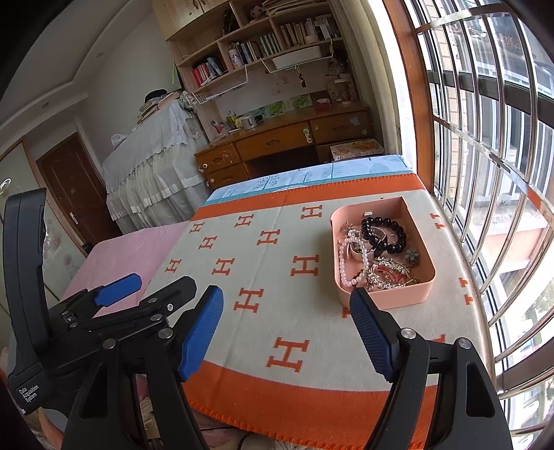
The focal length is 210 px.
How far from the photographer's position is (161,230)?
0.972 m

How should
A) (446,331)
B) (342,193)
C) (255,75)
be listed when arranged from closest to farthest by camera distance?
1. (446,331)
2. (342,193)
3. (255,75)

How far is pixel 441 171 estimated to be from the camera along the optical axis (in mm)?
807

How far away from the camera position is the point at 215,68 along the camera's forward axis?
49.31 inches

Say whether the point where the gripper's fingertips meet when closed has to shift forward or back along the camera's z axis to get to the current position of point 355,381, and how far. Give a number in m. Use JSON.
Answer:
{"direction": "forward", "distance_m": 0.067}

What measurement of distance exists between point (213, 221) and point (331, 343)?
18.49 inches

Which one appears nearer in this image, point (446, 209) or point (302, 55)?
point (446, 209)

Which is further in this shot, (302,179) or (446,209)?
(446,209)

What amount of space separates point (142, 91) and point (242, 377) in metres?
2.508

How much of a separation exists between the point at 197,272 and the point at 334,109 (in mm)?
1130

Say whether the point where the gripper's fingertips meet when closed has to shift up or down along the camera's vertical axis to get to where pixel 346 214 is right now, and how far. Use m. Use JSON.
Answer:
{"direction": "up", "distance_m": 0.074}

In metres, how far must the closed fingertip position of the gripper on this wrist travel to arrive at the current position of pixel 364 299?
0.049

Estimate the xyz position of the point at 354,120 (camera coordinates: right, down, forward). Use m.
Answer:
(0.393, -0.638, 1.031)

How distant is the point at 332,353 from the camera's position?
23.3 cm

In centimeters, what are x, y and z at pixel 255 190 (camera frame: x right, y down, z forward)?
(-9.3, -13.8, 65.9)

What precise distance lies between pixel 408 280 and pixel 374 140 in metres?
0.941

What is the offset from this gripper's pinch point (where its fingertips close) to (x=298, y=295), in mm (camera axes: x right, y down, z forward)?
(20, 60, 191)

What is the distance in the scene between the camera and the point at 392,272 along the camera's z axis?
28.9 centimetres

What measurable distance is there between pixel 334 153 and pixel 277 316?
0.875 meters

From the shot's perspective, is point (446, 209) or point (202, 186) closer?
point (446, 209)

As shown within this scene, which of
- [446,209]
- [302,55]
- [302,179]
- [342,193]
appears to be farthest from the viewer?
[302,55]

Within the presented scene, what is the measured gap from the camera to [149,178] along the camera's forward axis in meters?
1.706

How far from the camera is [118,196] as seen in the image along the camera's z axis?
6.406 ft

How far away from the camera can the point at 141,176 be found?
172.1 centimetres

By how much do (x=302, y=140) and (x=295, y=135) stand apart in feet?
0.182

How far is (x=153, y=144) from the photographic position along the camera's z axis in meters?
1.545

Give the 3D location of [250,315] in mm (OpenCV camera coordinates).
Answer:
(-54, 131, 317)
